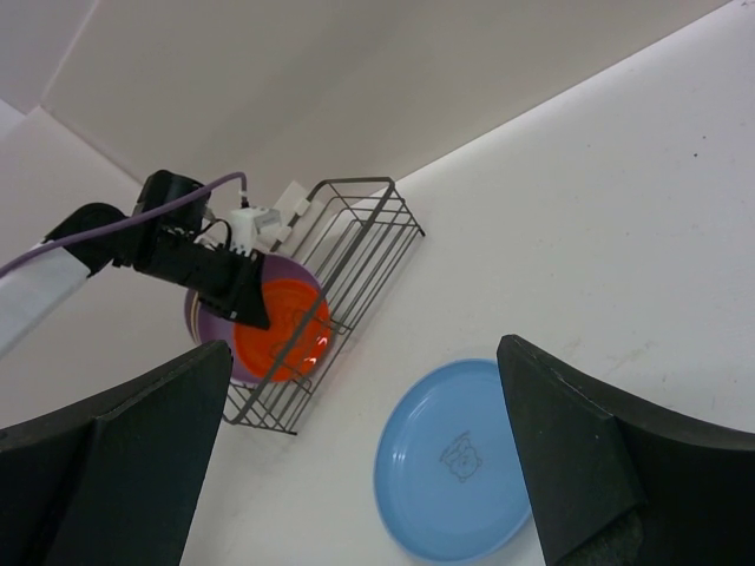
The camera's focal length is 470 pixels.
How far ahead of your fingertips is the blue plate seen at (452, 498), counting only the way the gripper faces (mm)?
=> 48
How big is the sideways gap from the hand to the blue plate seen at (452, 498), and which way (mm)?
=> 75 to the right
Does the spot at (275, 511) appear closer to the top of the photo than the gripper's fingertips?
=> no
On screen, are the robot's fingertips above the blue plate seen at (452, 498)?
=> yes
